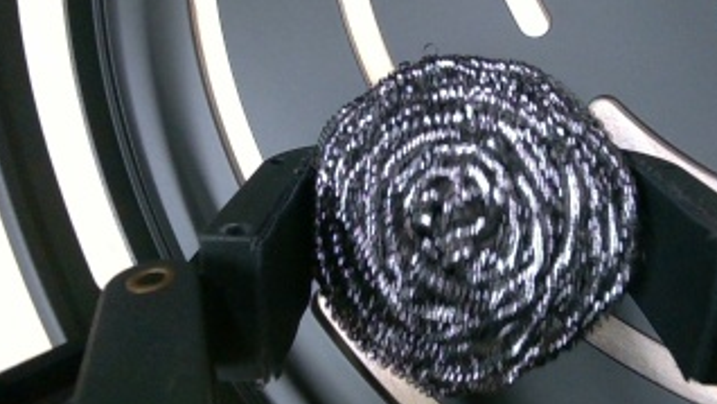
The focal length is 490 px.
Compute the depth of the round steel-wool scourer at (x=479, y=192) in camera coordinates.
0.067 meters, roughly.

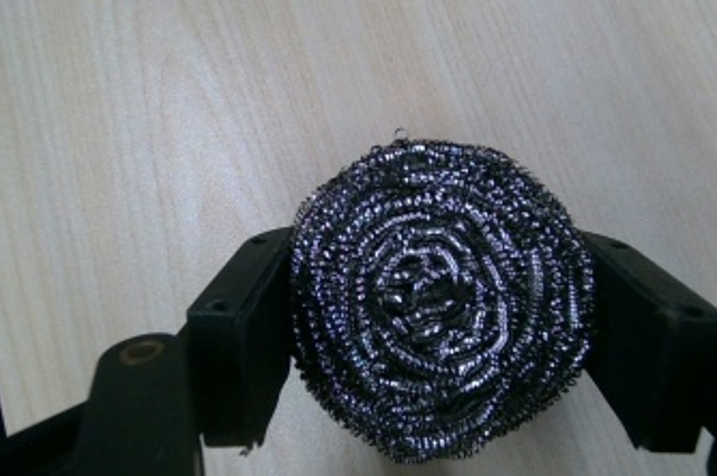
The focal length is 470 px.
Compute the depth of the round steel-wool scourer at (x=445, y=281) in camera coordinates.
0.068 meters, roughly.

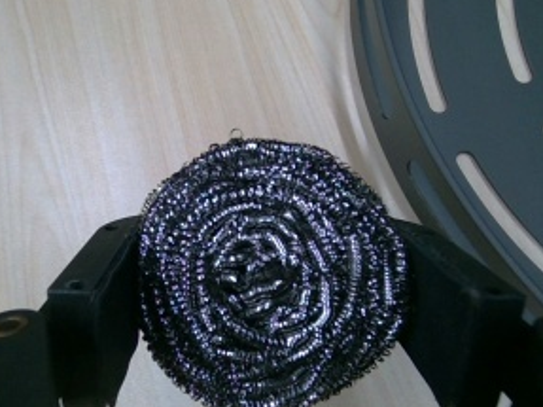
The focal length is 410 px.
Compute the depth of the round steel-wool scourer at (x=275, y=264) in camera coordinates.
0.069 meters, roughly.

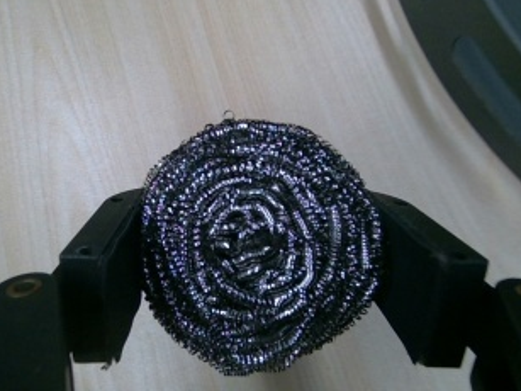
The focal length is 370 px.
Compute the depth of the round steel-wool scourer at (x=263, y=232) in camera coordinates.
0.069 meters, roughly.

